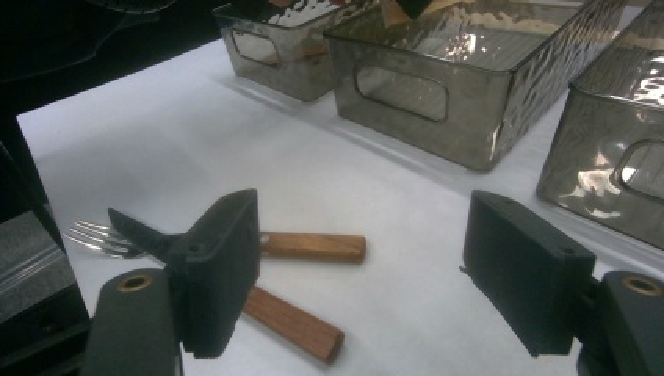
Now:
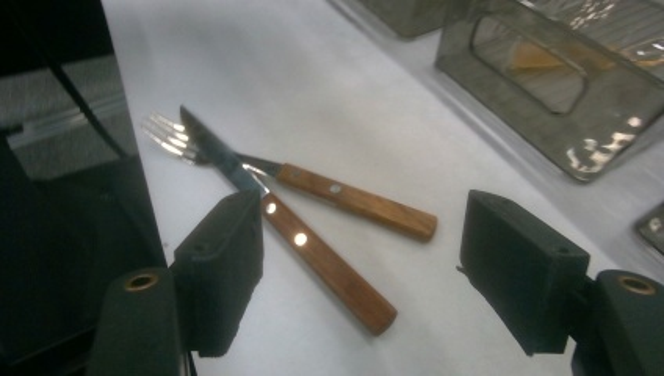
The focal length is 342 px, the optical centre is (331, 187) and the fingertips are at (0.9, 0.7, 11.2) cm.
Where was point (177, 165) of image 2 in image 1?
[109, 262]
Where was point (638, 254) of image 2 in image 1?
[549, 215]
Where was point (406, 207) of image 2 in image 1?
[333, 236]
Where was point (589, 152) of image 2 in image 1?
[479, 145]
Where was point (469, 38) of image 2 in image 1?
[354, 84]
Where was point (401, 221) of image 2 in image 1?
[331, 249]
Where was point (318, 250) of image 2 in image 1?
[257, 297]
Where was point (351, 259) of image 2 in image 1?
[293, 299]
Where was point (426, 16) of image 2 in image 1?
[320, 80]
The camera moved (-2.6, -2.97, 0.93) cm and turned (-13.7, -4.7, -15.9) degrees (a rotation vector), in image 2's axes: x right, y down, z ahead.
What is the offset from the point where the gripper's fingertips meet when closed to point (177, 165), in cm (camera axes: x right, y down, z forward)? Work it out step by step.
In image 1: (109, 262)
Lens distortion: small
Without the rotation = (109, 262) rotated by (13.7, 4.7, 15.9) degrees = (147, 122)
Disparity in y = 122 - 165 = -43 px
Pixels from centre = 122 - 187 = -65 px
Depth = (focal length * move down - pixels from centre * move ahead) / disparity = (342 * (-2.97) - (-65) * 0.93) / (-43) = (-1015.74 - (-60.45)) / (-43) = -955.29 / (-43) = 22.2 cm
Right of the camera = (x - centre x) * depth / focal length = (177 - 331) * 22.2 / 342 = -10.0 cm
Down from the camera = (y - centre y) * depth / focal length = (165 - 187) * 22.2 / 342 = -1.4 cm
Offset = (right, down, depth) - fingertips = (-10.0, -1.4, 22.2) - (0.9, 0.7, 11.2) = (-10.9, -2.1, 11.0) cm
Between the fingers? no
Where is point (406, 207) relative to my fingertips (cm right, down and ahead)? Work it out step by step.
In image 1: (333, 236)
Lens distortion: small
Without the rotation = (333, 236) rotated by (13.7, 4.7, 15.9) degrees = (359, 157)
Disparity in y = 157 - 207 = -50 px
Pixels from centre = 157 - 187 = -30 px
Depth = (focal length * move down - pixels from centre * move ahead) / disparity = (342 * (-2.97) - (-30) * 0.93) / (-50) = (-1015.74 - (-27.9)) / (-50) = -987.84 / (-50) = 19.8 cm
Right of the camera = (x - centre x) * depth / focal length = (406 - 331) * 19.8 / 342 = 4.3 cm
Down from the camera = (y - centre y) * depth / focal length = (207 - 187) * 19.8 / 342 = 1.2 cm
Offset = (right, down, depth) - fingertips = (4.3, 1.2, 19.8) - (0.9, 0.7, 11.2) = (3.4, 0.5, 8.6) cm
Between the fingers? no
